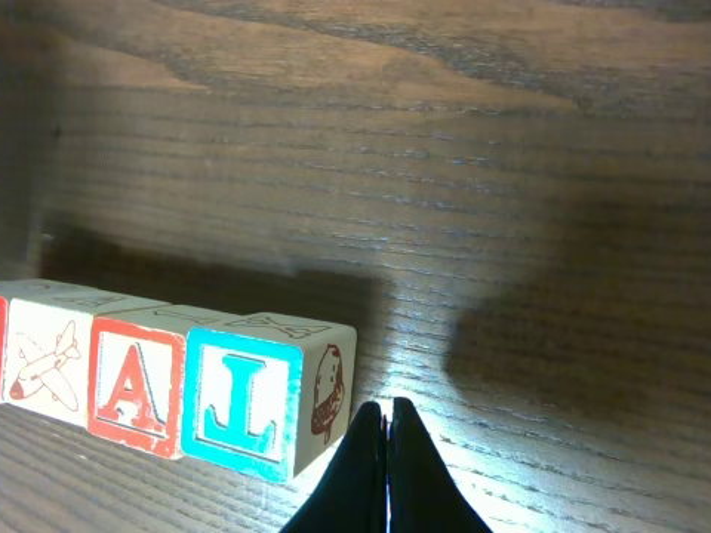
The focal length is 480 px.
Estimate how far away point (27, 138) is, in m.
0.17
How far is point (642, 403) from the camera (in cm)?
10.5
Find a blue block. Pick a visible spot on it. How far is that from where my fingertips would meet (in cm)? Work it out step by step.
Where the fingertips would meet: at (376, 440), depth ≈ 9.5 cm
Blue block: at (242, 369), depth ≈ 10.3 cm
Ahead = object depth - fingertip depth = 10.3 - 9.5 = 0.8 cm
Right of the fingertips ≈ -2.9 cm
Down from the fingertips ≈ -1.2 cm
Distance = √(ahead² + right² + down²) = √(0.8² + (-2.9)² + (-1.2)²) = 3.2 cm
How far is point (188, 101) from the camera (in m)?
0.14
